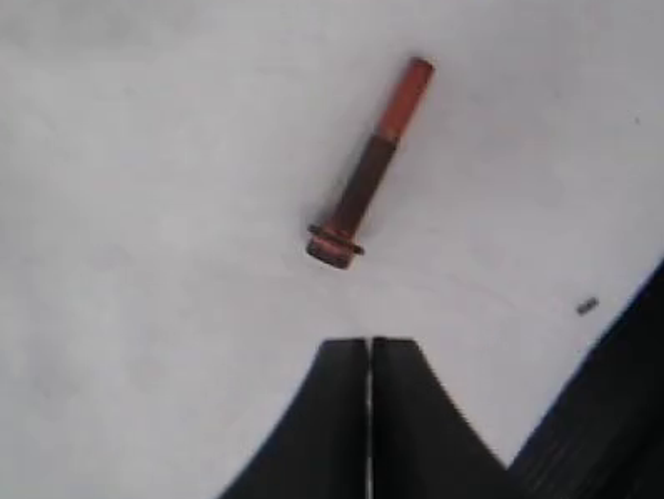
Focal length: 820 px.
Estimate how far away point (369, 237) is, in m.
0.29
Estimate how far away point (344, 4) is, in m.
0.28
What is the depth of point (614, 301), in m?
0.31
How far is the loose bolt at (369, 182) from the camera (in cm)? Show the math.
Physical span: about 7.5 cm
Edges: (323, 261), (433, 74)
Span in pixels = sqrt((433 - 323)^2 + (261 - 74)^2) = 217 px
Distance from the camera = focal length * physical span / span in pixels = 820 * 7.5 / 217 = 28.3 cm
